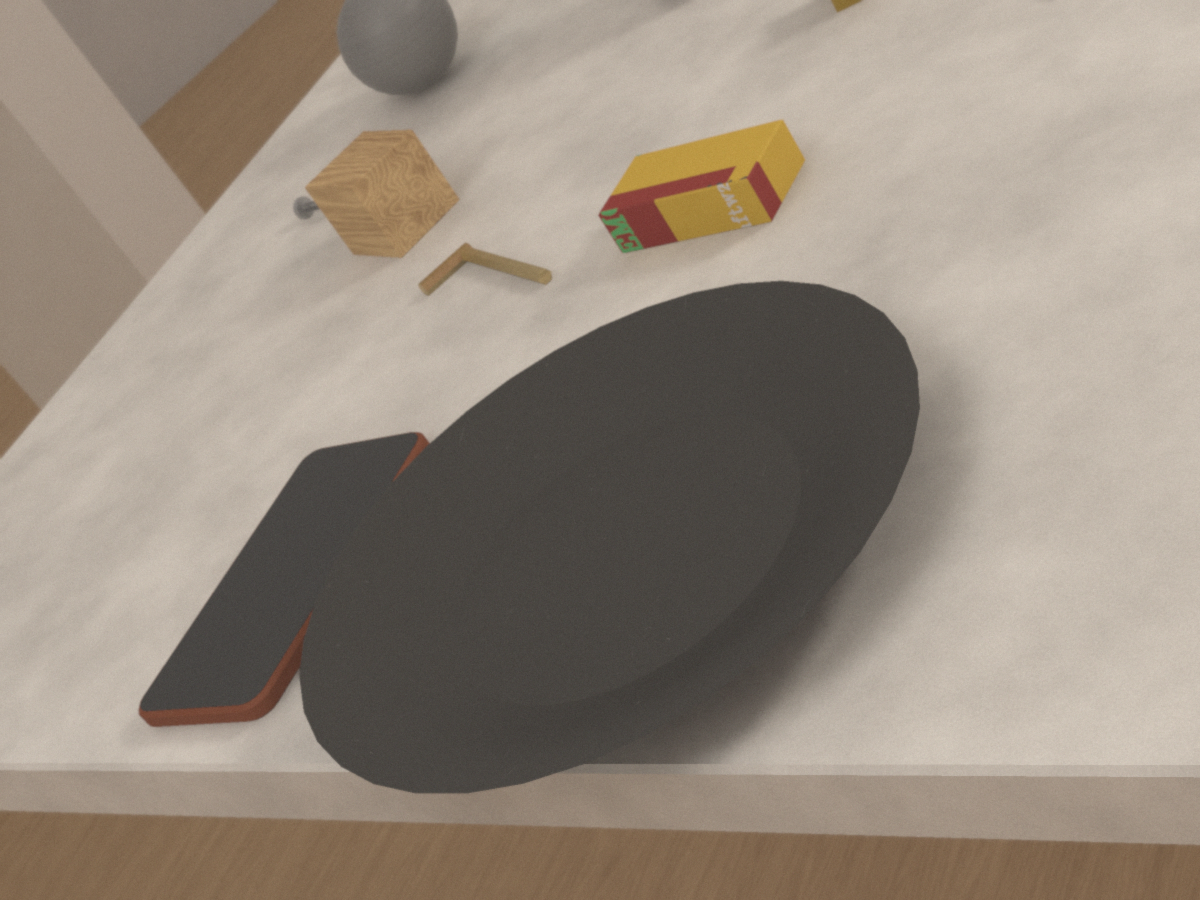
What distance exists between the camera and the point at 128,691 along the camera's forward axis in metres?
0.729

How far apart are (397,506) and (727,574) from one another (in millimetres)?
154

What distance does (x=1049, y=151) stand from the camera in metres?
0.677

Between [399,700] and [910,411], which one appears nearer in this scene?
[910,411]

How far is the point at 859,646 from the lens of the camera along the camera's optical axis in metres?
0.533

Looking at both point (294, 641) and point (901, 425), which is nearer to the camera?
point (901, 425)

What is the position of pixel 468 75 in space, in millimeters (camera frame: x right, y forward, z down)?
(-72, 1051, -206)

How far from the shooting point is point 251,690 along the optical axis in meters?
0.667

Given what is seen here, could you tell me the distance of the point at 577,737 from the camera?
1.778ft

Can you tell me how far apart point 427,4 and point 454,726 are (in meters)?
0.555

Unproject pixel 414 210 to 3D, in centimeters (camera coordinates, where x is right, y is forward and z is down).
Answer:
(-8.8, 90.8, -11.4)

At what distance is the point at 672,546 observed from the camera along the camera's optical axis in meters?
0.608

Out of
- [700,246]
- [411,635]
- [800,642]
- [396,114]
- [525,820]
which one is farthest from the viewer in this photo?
[396,114]

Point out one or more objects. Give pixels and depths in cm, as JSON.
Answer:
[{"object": "bolt", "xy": [304, 207], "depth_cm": 100.6}, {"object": "plate", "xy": [609, 537], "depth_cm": 63.0}]

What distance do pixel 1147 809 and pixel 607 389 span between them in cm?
28.4

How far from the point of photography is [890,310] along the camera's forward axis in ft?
2.143

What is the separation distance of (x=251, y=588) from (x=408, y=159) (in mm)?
265

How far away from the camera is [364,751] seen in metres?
0.582
